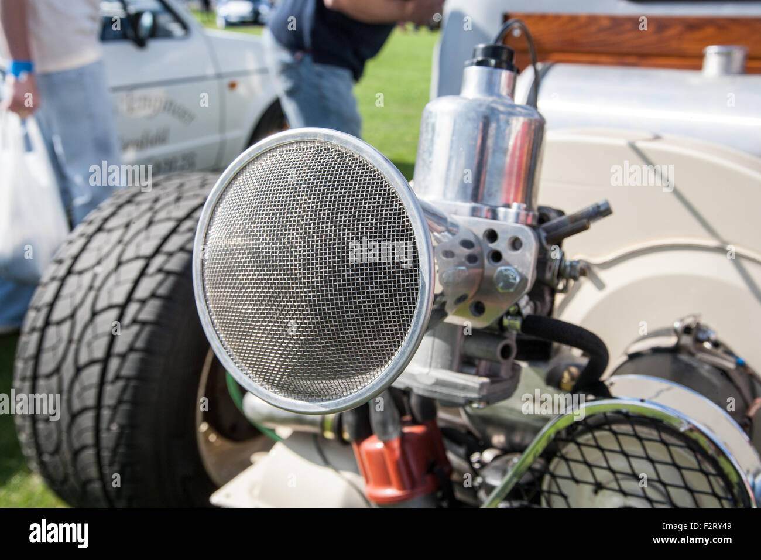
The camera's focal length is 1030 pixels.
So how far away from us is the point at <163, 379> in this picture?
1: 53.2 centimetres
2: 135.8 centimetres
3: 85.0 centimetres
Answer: 3
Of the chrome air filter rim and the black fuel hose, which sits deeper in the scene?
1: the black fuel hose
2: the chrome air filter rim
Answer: 1
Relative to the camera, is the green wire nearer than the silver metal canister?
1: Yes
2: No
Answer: 2
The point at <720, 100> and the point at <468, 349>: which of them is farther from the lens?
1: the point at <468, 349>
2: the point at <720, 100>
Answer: 2
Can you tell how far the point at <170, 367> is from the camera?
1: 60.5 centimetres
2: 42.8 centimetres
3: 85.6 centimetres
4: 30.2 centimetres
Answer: 3
